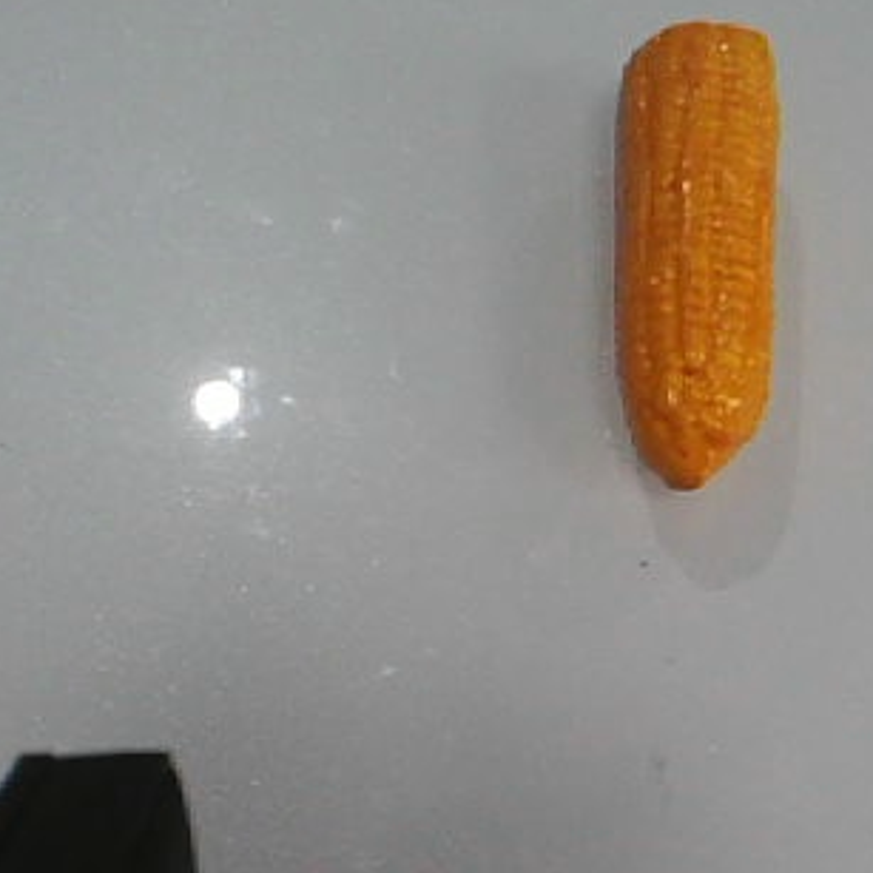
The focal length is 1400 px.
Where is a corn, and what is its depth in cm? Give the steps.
Pixel: (700, 243)
Edge pixels: (616, 253), (775, 258)
Apparent span = √((775 - 616)² + (258 - 253)²) = 159 px
Real span ≈ 4.0 cm
Depth = focal length · real span / apparent span = 1400 · 4.0 / 159 = 35.2 cm
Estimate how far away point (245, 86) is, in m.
0.419
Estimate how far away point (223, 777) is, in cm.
32.1
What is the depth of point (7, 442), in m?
0.360
